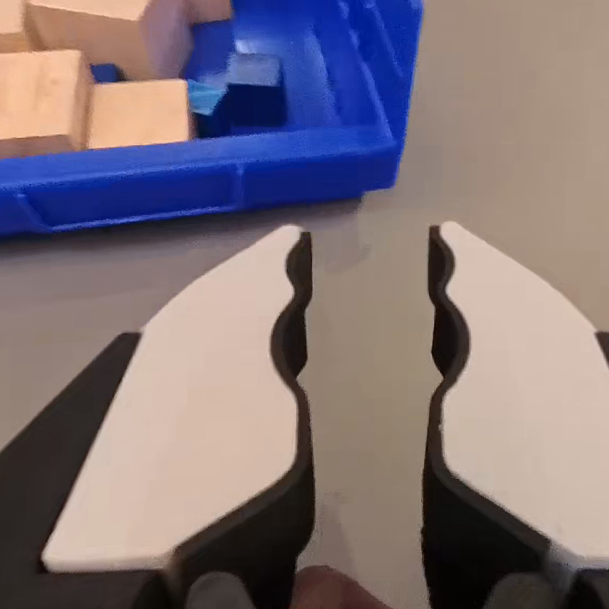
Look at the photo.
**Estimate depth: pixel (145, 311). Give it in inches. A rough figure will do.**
10in

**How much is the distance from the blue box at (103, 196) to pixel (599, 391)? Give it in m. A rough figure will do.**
0.19m

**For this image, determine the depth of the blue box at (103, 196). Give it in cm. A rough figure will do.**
22cm

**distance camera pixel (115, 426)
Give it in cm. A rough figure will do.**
8cm

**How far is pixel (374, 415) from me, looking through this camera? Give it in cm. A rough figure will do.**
22cm

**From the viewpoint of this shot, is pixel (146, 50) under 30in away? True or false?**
True

